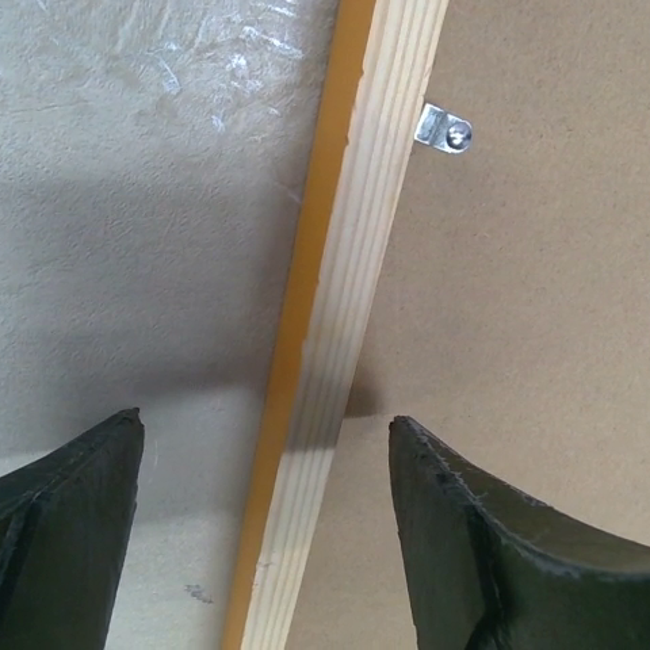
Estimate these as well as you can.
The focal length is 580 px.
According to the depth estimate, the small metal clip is 133 mm from the camera.
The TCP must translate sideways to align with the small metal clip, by 41 mm to the right.
